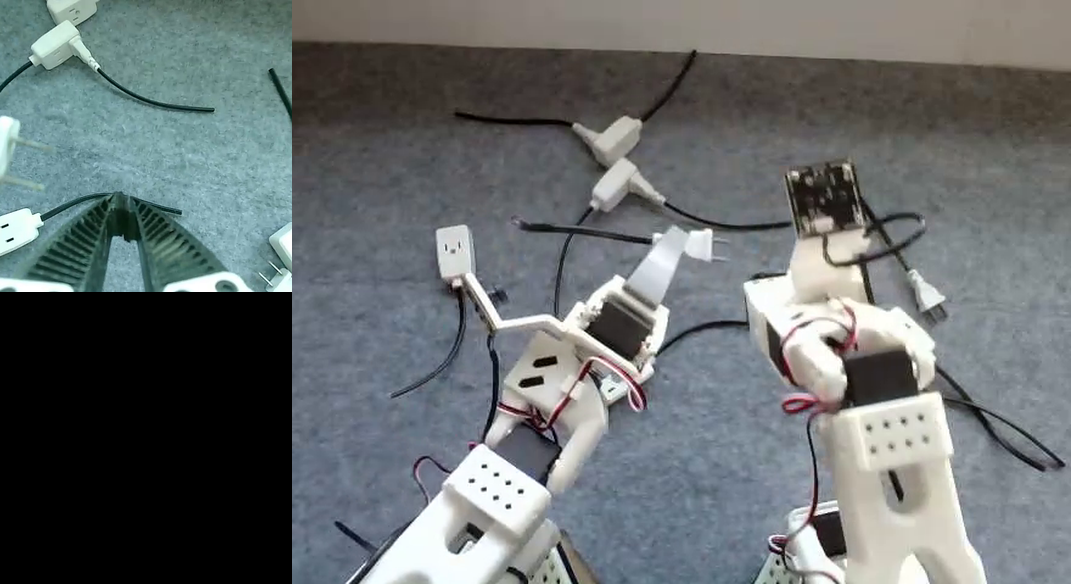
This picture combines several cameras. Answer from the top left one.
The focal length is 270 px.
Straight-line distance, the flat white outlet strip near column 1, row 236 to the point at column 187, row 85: twenty-two centimetres.
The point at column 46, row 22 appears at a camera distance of thirty-one centimetres.
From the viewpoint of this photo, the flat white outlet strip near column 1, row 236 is twenty-two centimetres away.
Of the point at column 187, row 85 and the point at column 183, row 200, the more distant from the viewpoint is the point at column 187, row 85.
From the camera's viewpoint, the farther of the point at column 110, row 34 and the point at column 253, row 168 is the point at column 110, row 34.
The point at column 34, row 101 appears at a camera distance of twenty-eight centimetres.
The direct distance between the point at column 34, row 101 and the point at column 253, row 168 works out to twenty-three centimetres.
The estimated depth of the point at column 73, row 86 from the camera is twenty-nine centimetres.
